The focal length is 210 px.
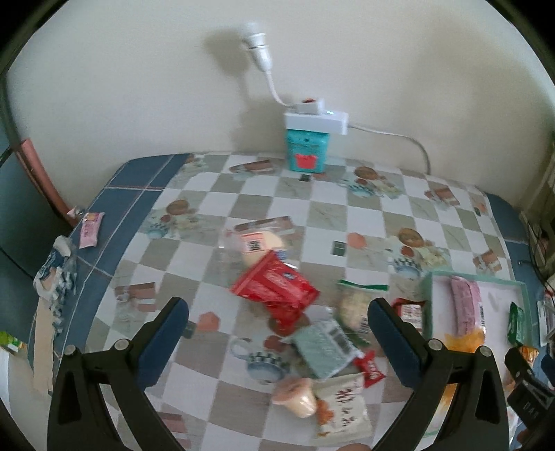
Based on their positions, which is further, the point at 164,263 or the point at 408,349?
the point at 164,263

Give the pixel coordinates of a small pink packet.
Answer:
(89, 229)

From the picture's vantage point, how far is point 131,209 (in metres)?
0.39

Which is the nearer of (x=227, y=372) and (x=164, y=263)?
(x=227, y=372)

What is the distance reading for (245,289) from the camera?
9.31 inches

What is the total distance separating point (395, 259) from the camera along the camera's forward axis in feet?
0.95

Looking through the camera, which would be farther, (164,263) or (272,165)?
(272,165)

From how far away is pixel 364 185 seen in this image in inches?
15.32

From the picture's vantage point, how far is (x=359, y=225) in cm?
33.1

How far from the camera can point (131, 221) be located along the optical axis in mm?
370

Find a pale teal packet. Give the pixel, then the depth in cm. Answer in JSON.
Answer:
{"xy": [324, 347], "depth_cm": 20.0}

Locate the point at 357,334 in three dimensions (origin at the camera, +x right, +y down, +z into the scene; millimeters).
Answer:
(95, 114, 222)

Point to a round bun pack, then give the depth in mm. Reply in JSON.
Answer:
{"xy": [266, 243], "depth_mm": 274}

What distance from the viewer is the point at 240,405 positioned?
0.19 m

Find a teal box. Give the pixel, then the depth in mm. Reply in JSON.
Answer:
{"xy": [307, 153], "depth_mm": 374}

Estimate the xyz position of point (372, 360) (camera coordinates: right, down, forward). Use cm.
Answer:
(10.9, 13.9, 19.6)

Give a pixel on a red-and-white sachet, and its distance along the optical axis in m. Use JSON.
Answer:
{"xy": [411, 311], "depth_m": 0.217}

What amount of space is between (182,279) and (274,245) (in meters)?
0.15

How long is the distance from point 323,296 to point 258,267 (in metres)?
0.09

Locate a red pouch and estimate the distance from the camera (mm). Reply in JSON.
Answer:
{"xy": [278, 288], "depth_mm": 236}

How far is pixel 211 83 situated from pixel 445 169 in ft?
1.90

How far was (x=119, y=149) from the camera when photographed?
0.52 meters

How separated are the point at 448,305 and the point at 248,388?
0.981 ft
